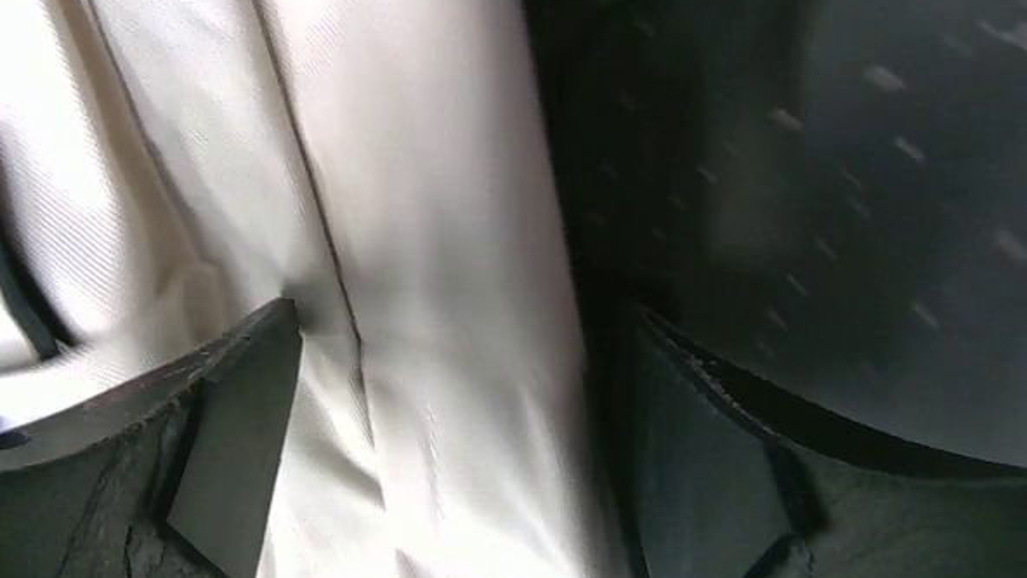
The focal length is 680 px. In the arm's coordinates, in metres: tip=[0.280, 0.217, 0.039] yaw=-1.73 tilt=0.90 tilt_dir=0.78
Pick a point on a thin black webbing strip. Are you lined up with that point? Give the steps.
Thin black webbing strip: at (39, 321)
Spot straight below the gripper: (454, 311)
Offset right in the picture ≈ -0.067 m
Offset up in the picture ≈ -0.005 m
Picture right, in the arm's axes = (cos(yaw), sin(yaw)) = (cos(-1.73), sin(-1.73)) = (-0.159, -0.987)
Picture up, in the arm's axes = (-sin(yaw), cos(yaw)) = (0.987, -0.159)
Move = offset right × picture right + offset up × picture up = -0.067 × (-0.159, -0.987) + (-0.005) × (0.987, -0.159) = (0.006, 0.067) m
New position = tip + move = (0.280, 0.217) + (0.006, 0.067) = (0.286, 0.284) m
Distance to move = √(0.006² + 0.067²) = 0.067 m
Lined up (within 0.02 m)? 0.067 ≥ 0.02, so no
